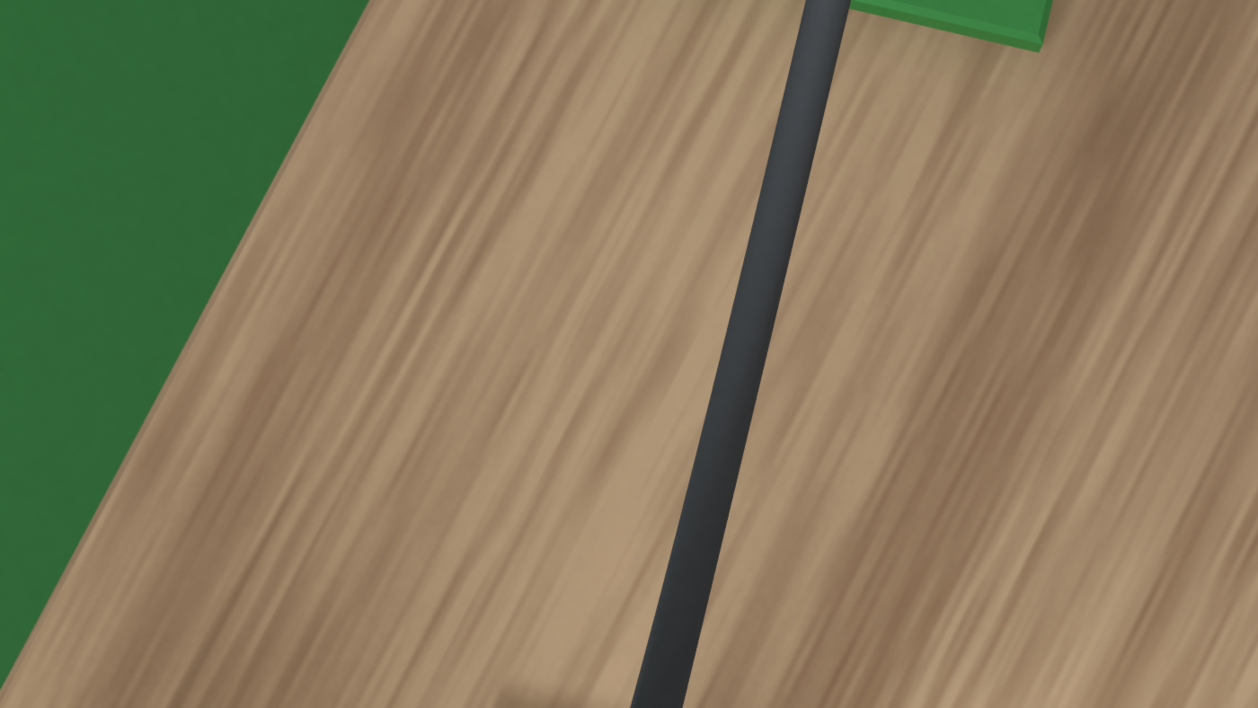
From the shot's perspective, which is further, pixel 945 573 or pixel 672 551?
pixel 945 573

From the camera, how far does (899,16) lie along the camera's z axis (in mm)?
1102

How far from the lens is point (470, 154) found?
1.103 m

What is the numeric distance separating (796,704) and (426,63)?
210 millimetres

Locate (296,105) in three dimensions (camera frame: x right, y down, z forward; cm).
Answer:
(-17.5, -13.1, 204.8)

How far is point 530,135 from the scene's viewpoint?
1104 millimetres

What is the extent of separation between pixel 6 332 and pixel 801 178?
3.833 ft

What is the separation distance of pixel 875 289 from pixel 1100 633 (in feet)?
0.378

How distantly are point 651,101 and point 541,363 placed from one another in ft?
0.267

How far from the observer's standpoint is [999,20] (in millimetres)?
1093

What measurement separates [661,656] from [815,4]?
18.8 centimetres

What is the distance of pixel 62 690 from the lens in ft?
3.550

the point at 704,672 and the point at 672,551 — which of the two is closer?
the point at 672,551

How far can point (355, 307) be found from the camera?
1097 mm

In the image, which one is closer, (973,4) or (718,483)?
(718,483)

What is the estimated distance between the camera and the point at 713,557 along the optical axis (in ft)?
2.810

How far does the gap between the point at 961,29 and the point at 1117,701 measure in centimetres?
19.4

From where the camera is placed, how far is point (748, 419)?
893mm

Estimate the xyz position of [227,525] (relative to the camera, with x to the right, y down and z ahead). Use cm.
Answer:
(-11.2, 4.8, 108.8)

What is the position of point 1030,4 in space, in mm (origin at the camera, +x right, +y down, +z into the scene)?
(113, -98, 1093)

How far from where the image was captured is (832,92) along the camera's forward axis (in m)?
1.105
